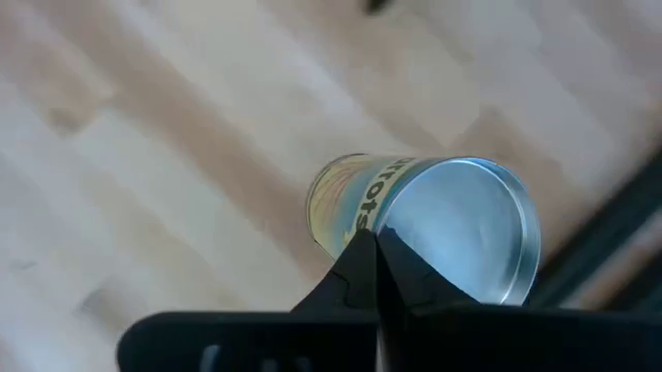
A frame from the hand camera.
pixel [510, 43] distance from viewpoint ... 24.2 centimeters
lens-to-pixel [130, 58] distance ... 23.3 centimeters
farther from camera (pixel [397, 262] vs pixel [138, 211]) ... pixel [138, 211]
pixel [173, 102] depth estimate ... 23.5 centimeters
